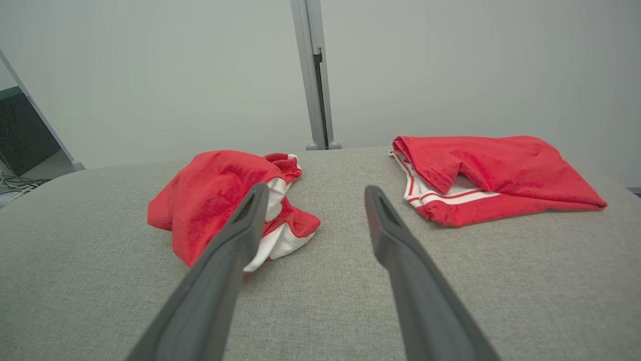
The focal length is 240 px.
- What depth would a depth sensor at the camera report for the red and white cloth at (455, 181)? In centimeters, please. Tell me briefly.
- 28.8 cm.
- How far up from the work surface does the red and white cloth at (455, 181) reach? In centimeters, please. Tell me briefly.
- It stands 4.5 cm high.
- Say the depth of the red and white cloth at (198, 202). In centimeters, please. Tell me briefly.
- Roughly 20.9 cm.
